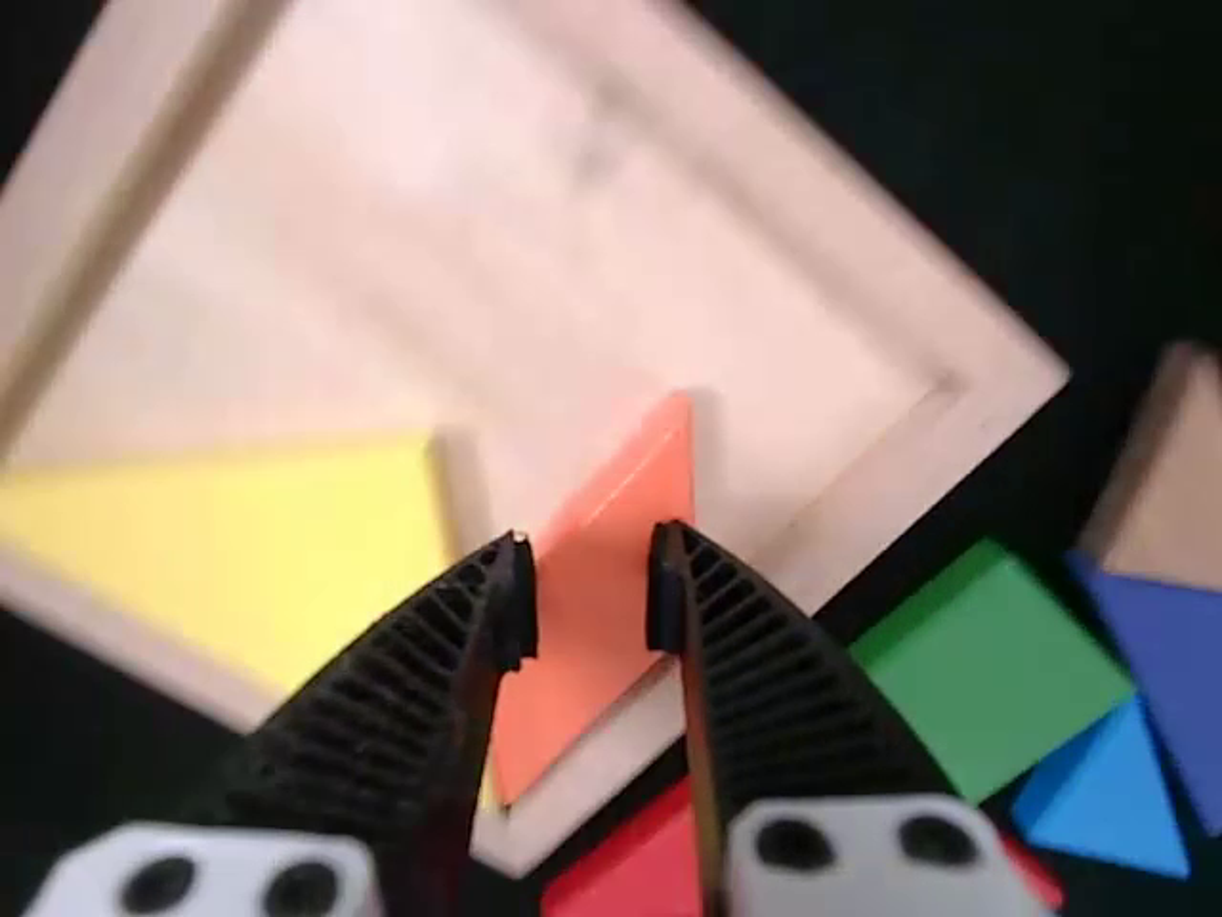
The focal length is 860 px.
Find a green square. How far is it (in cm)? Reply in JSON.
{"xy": [984, 661], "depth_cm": 13.8}
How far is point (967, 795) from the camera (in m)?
0.15
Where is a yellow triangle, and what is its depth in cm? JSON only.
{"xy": [249, 545], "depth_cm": 12.5}
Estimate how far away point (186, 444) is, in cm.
12.5
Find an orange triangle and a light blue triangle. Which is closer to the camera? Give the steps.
Orange triangle: at (608, 516), depth: about 12.0 cm
Light blue triangle: at (1108, 795), depth: about 15.1 cm
Depths: 12.0 < 15.1
Closer to the camera: orange triangle
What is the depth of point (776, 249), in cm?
11.7
